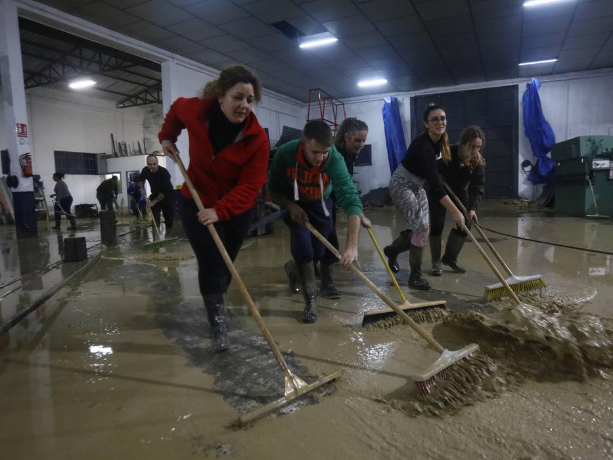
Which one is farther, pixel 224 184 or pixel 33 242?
pixel 33 242

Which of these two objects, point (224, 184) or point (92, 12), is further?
point (92, 12)

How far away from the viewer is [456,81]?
11662 mm

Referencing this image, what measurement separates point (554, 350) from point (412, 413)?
71 cm

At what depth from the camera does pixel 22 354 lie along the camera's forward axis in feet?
7.02

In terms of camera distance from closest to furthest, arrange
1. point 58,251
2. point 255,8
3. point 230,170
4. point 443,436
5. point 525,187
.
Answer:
point 443,436 < point 230,170 < point 58,251 < point 255,8 < point 525,187

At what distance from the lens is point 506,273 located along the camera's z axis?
3.20 m

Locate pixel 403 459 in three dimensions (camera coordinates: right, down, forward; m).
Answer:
(0.29, 0.68, 1.15)

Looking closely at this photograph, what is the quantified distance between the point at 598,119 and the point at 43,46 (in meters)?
15.1

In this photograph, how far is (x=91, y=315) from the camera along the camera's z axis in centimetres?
276

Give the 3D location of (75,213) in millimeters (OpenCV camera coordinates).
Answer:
(-8097, -606, 14417)

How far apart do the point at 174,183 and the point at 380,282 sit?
7.91m

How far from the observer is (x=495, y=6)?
6876 mm

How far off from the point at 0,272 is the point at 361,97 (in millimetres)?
11465

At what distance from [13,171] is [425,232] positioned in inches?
274

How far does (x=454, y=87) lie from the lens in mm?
12117

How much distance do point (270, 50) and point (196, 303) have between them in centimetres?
754

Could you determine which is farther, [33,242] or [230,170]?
[33,242]

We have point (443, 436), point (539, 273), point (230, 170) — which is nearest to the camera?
point (443, 436)

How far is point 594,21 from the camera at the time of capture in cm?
745

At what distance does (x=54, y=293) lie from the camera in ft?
10.6

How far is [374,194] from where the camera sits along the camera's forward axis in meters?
13.1

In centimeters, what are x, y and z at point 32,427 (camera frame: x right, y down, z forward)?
(-96, 70, 146)
